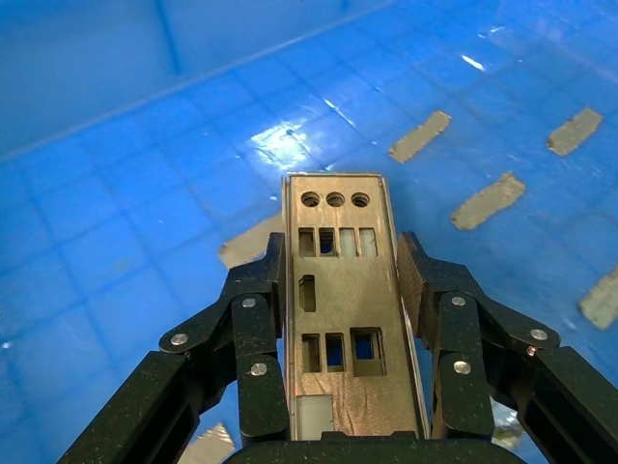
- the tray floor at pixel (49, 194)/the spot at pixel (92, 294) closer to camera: the spot at pixel (92, 294)
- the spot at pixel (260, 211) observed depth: 8 inches
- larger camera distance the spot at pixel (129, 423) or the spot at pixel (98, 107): the spot at pixel (98, 107)
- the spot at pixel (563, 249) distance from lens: 7 inches
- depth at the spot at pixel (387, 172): 8 inches
